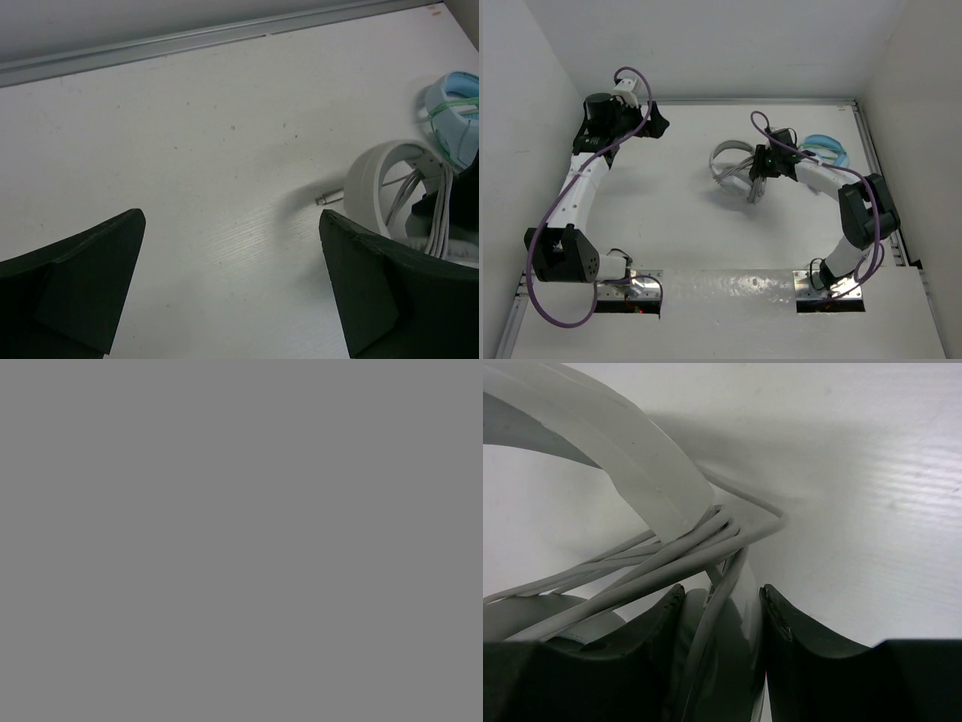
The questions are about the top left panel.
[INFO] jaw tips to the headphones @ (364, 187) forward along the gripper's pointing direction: 4.3 in
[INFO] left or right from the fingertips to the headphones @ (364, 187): right
